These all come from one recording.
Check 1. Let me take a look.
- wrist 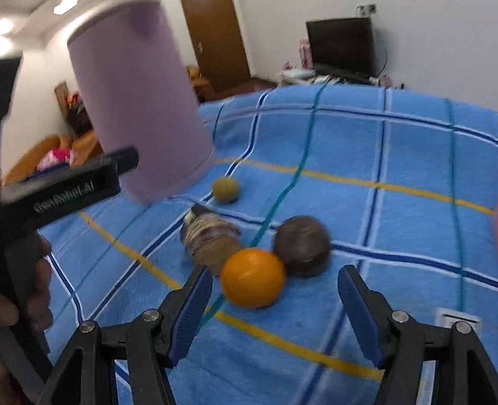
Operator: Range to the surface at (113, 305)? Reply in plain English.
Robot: It's 15.8 cm away.
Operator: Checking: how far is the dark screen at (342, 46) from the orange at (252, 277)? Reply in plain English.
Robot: Roughly 184.6 cm in a straight line.
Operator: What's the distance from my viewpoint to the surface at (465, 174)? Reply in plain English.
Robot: Roughly 15.2 cm.
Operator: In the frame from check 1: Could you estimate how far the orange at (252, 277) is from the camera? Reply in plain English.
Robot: Roughly 12.7 cm from the viewpoint.
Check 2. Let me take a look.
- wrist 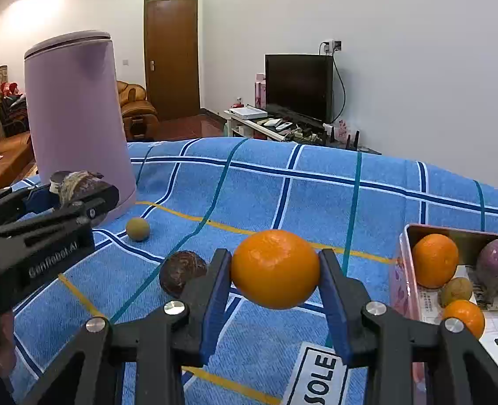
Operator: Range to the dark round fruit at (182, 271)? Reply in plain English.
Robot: About 20.2 cm from the camera.
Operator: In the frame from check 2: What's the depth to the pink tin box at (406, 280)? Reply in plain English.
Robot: Maybe 16.3 cm.
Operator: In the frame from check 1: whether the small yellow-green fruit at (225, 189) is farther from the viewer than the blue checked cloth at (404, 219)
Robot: Yes
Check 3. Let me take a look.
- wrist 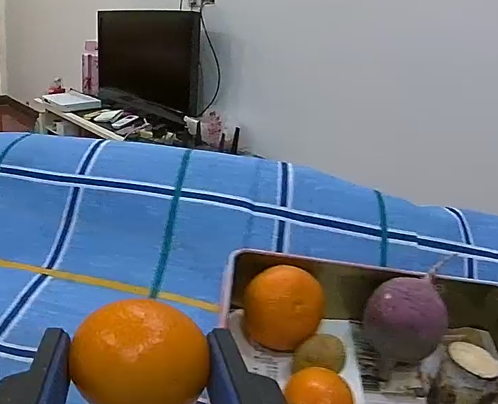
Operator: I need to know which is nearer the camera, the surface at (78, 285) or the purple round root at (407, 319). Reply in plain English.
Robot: Going with the purple round root at (407, 319).
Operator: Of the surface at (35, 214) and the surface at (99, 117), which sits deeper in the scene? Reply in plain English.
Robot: The surface at (99, 117), I'd say.
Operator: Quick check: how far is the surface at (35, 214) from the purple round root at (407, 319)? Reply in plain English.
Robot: My estimate is 26.7 cm.
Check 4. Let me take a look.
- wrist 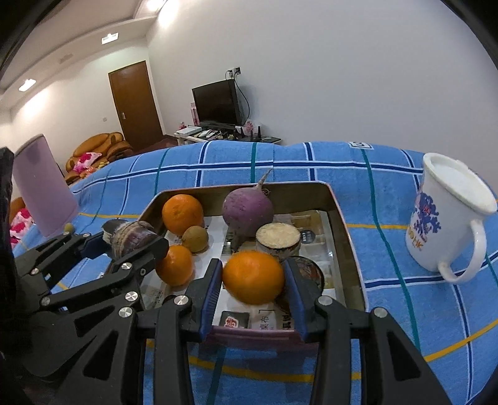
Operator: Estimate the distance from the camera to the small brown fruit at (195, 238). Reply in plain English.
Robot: The camera is 18.4 cm from the small brown fruit at (195, 238).
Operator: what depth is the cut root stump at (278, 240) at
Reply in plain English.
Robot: The camera is 14.8 cm from the cut root stump at (278, 240).
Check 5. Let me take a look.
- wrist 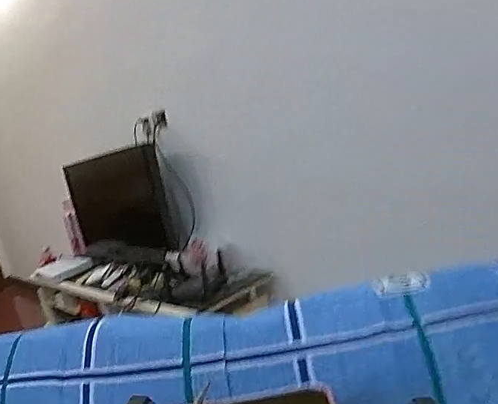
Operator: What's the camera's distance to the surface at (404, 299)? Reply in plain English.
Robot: 28.7 cm, roughly.
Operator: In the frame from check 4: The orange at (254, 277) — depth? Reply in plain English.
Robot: Its depth is about 9.7 cm.
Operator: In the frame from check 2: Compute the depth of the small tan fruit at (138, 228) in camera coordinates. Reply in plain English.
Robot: Depth: 26.7 cm.
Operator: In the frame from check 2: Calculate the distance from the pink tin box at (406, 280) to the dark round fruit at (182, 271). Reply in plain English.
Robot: I get 16.7 cm.
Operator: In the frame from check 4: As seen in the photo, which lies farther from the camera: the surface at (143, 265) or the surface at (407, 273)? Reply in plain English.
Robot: The surface at (407, 273), it's more distant.
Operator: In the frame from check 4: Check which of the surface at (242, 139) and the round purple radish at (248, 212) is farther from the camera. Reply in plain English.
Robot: The surface at (242, 139) is more distant.
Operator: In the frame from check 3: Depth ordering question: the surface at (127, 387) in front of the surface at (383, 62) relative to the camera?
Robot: Yes
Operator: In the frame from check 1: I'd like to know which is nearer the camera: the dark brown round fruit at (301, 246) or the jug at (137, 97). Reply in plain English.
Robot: The dark brown round fruit is closest.
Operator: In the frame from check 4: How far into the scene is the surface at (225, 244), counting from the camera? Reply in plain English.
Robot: About 19.8 cm.
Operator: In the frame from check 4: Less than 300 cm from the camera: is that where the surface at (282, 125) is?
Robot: Yes
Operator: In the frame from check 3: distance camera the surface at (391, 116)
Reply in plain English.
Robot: 128.8 cm from the camera.
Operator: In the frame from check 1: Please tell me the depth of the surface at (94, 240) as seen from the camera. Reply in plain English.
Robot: About 23.8 cm.
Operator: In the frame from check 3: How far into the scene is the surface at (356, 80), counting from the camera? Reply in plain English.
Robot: Its depth is about 134.2 cm.
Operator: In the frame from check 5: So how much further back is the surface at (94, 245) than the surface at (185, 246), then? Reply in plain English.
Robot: My estimate is 36.6 cm.
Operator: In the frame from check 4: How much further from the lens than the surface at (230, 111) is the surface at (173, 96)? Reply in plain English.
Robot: 107.3 cm.
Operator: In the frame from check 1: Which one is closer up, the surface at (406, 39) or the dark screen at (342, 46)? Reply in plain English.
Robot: The closer one is the surface at (406, 39).
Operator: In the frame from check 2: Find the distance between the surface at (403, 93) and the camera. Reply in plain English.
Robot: Close to 117.6 cm.
